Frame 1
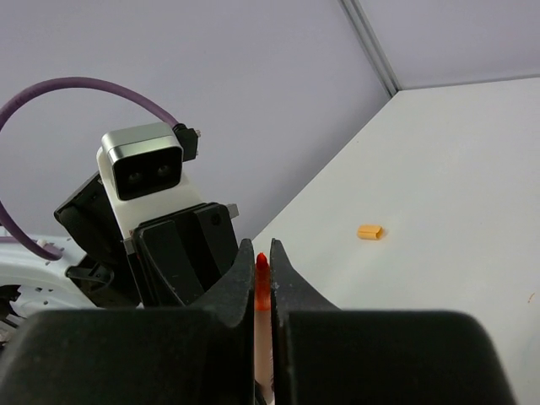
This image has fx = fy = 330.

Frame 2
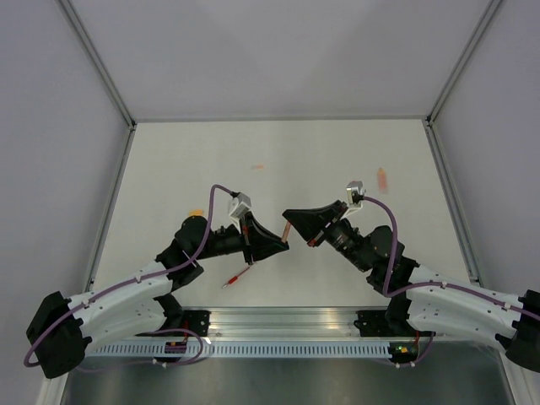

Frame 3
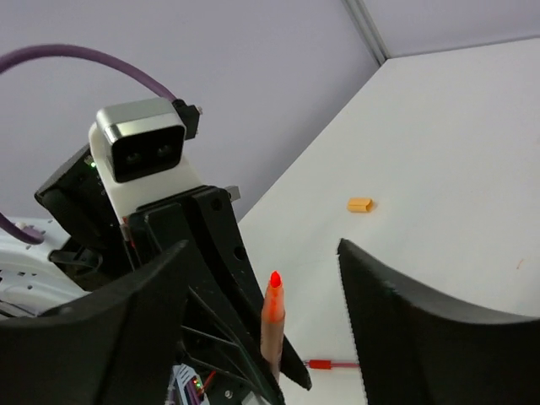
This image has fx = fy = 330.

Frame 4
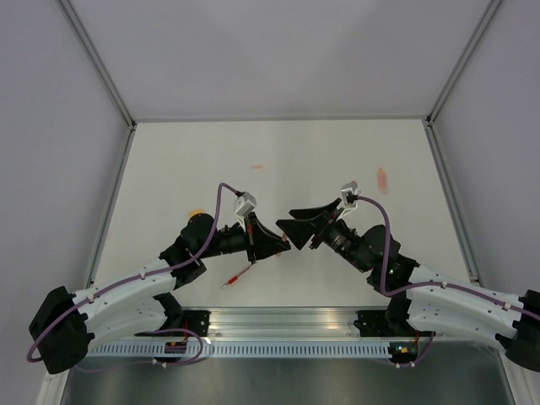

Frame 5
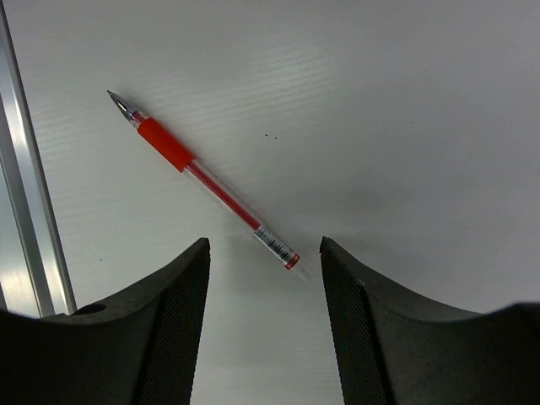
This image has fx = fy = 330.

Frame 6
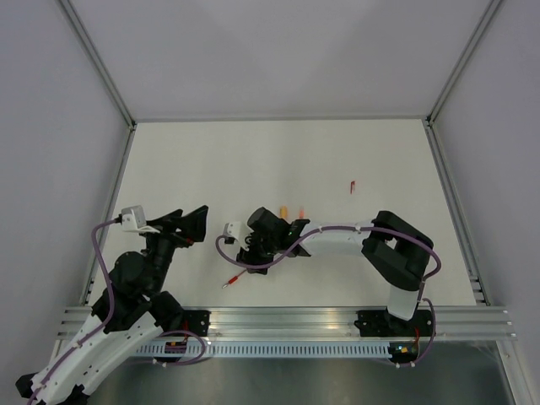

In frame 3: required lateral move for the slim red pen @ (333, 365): right
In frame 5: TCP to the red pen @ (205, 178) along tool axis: 34 millimetres
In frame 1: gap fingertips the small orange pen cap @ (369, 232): 429 millimetres
